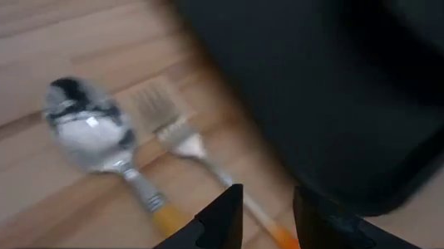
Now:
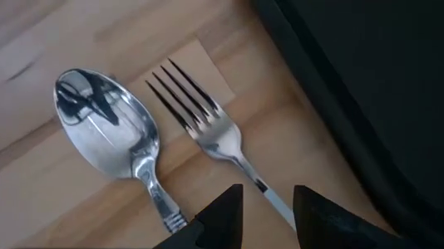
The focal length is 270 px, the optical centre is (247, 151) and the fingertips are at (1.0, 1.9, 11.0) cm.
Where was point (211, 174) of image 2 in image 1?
[176, 170]
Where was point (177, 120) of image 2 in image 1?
[149, 128]
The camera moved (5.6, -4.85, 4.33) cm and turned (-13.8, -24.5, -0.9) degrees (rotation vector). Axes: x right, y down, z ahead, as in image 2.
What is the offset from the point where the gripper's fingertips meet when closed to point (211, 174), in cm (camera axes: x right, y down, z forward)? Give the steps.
In image 1: (176, 170)
Lens distortion: small
Without the rotation = (176, 170) rotated by (13.8, 24.5, 0.9) degrees = (294, 104)
Shift in x = 294 − 211 = 83 px
Pixels from centre = 294 − 247 = 47 px
Depth = (focal length × move right − pixels from centre × move ahead) / shift = (270 × 5.6 − 47 × 4.33) / 83 = (1512 − 203.51) / 83 = 1308.49 / 83 = 15.8 cm
Right of the camera = (x − centre x) × depth / focal length = (211 − 247) × 15.8 / 270 = -2.1 cm
Down from the camera = (y − centre y) × depth / focal length = (174 − 151) × 15.8 / 270 = 1.3 cm
From the fingertips = (right, down, depth) − fingertips = (-2.1, 1.3, 15.8) − (1.0, 1.9, 11.0) = (-3.1, -0.6, 4.8) cm
Between the fingers? no
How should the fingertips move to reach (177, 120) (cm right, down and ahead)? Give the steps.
In image 1: (149, 128)
Lens distortion: small
Without the rotation = (149, 128) rotated by (13.8, 24.5, 0.9) degrees = (268, 62)
Shift in x = 268 − 177 = 91 px
Pixels from centre = 268 − 247 = 21 px
Depth = (focal length × move right − pixels from centre × move ahead) / shift = (270 × 5.6 − 21 × 4.33) / 91 = (1512 − 90.93) / 91 = 1421.07 / 91 = 15.6 cm
Right of the camera = (x − centre x) × depth / focal length = (177 − 247) × 15.6 / 270 = -4.0 cm
Down from the camera = (y − centre y) × depth / focal length = (120 − 151) × 15.6 / 270 = -1.8 cm
From the fingertips = (right, down, depth) − fingertips = (-4.0, -1.8, 15.6) − (1.0, 1.9, 11.0) = (-5.0, -3.7, 4.6) cm
Between the fingers? no
